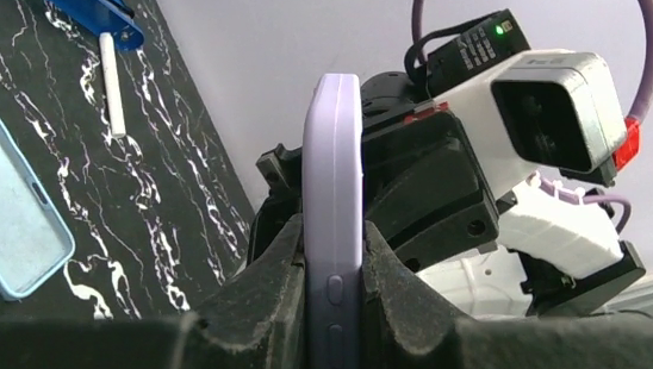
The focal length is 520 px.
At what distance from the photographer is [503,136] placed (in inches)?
9.22

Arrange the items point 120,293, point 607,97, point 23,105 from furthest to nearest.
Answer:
1. point 120,293
2. point 23,105
3. point 607,97

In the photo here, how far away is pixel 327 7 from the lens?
28.65 inches

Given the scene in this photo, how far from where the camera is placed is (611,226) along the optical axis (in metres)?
0.469

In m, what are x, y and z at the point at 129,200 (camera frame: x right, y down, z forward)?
(-0.194, 0.015, 0.515)

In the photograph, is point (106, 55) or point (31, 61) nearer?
point (31, 61)

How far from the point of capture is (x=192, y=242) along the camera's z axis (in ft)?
1.977

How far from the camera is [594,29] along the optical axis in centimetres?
67.9

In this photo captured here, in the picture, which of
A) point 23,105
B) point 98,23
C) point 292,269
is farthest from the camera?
point 98,23

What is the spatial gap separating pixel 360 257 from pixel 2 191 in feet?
1.180

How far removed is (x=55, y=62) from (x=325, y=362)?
1.553 ft

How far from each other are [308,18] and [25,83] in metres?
0.409

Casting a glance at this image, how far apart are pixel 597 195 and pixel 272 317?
493mm

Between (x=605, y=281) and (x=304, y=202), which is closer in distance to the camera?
(x=304, y=202)

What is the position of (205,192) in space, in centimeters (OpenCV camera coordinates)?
(-15.6, 0.9, 67.3)

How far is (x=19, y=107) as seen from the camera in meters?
0.419

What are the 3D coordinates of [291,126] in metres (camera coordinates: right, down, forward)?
(-0.053, -0.089, 0.789)

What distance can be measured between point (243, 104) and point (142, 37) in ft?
0.757

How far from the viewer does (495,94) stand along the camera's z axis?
0.227m

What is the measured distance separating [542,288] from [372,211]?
0.373 m

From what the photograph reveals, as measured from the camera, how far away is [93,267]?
1.446 ft

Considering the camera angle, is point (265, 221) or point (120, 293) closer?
point (265, 221)

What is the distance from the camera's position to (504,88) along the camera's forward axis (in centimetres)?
21.8
